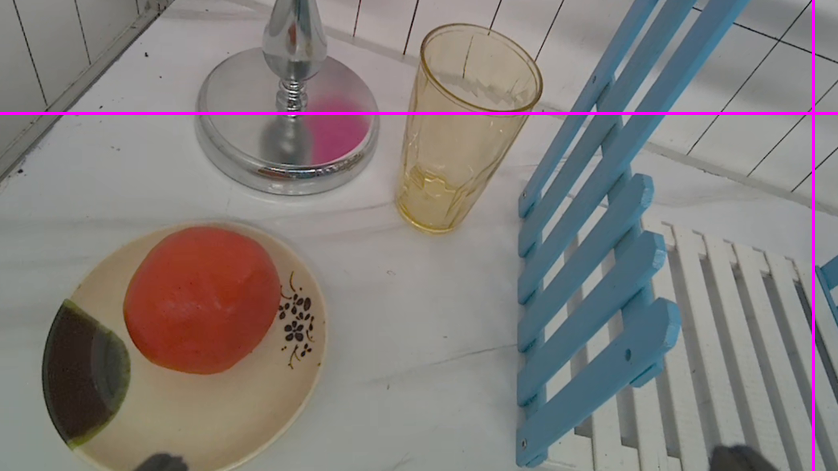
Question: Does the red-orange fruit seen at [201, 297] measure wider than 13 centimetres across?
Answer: no

